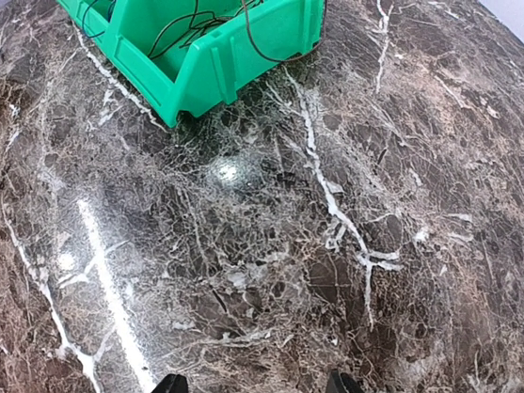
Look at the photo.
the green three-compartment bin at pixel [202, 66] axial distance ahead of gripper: 16.5 centimeters.
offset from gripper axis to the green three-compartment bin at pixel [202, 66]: 3.7 centimeters left; 10.0 centimeters up.
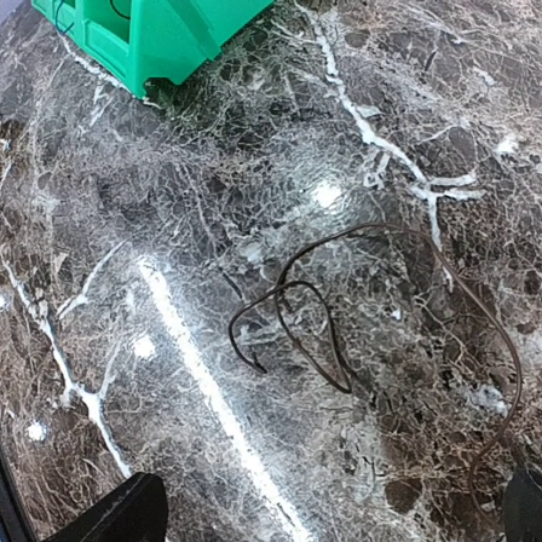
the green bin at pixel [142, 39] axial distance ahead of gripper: 17.3 centimeters.
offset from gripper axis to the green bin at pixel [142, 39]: 11.2 centimeters left; 13.6 centimeters up.
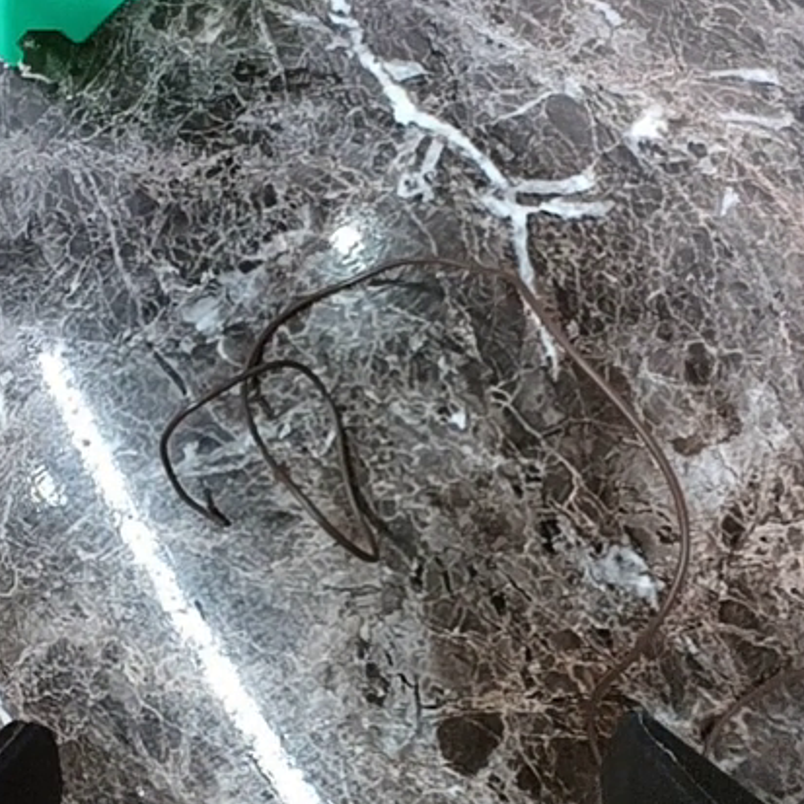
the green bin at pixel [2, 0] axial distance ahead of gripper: 16.5 centimeters.
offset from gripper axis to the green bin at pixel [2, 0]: 11.5 centimeters left; 14.4 centimeters up.
